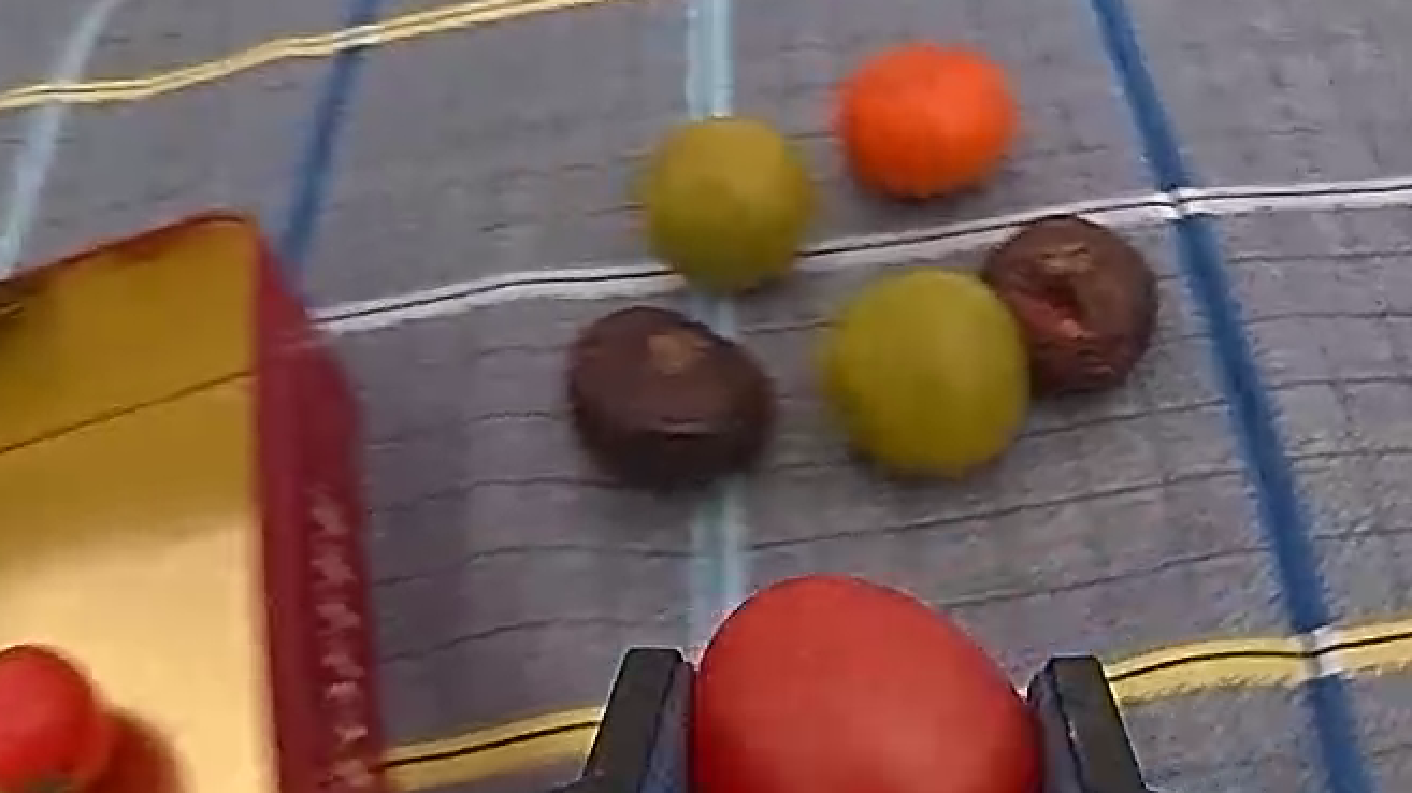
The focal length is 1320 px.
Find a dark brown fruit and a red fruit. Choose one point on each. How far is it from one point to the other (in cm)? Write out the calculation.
Dark brown fruit: at (1082, 293), depth ≈ 24.7 cm
Red fruit: at (31, 729), depth ≈ 19.7 cm
Offset across the image ≈ 20.7 cm
Depth offset = 24.7 - 19.7 = 5.0 cm
Straight-line distance = √(offset across the image² + depth offset²) = √(20.7² + 5.0²) = 21.3 cm
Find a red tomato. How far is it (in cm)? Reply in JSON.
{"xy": [867, 757], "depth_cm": 10.3}
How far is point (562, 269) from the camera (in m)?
0.290
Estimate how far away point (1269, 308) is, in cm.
26.4
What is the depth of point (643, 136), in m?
0.315
